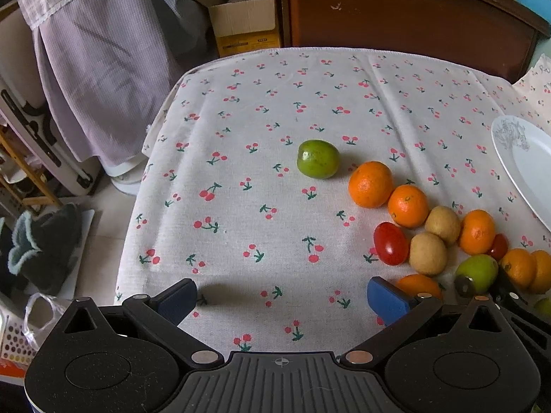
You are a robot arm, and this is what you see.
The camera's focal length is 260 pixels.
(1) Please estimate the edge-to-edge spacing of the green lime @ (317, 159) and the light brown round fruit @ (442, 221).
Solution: 7.1 cm
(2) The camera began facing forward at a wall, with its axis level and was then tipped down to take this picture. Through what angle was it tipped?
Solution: 56 deg
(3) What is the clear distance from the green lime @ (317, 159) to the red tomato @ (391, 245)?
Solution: 5.0 cm
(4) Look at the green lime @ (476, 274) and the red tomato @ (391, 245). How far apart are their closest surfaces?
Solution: 3.5 cm
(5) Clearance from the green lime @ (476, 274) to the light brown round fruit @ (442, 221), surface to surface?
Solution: 1.5 cm
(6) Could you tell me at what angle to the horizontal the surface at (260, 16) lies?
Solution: 83 deg
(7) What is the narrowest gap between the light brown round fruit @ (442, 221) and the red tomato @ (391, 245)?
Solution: 1.8 cm
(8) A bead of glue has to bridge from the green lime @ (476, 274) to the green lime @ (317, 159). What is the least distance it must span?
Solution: 10.6 cm
